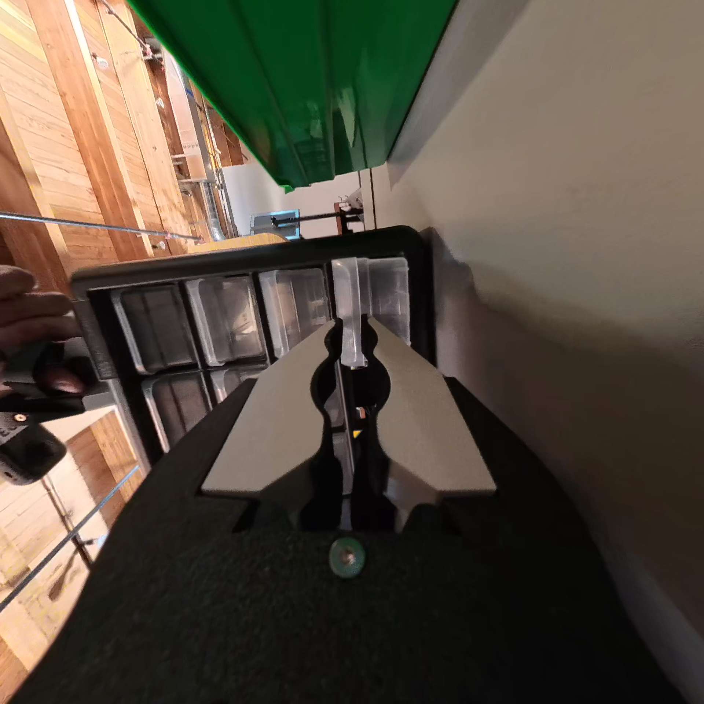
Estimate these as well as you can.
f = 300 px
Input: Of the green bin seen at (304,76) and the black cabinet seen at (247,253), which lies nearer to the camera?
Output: The green bin.
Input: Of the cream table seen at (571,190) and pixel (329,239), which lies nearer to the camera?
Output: The cream table seen at (571,190).
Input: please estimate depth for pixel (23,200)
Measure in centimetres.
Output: About 238.2 centimetres.
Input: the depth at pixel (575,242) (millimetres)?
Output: About 69 millimetres.
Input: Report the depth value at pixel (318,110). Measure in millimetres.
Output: About 159 millimetres.
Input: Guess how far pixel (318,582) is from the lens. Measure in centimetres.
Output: About 4.7 centimetres.
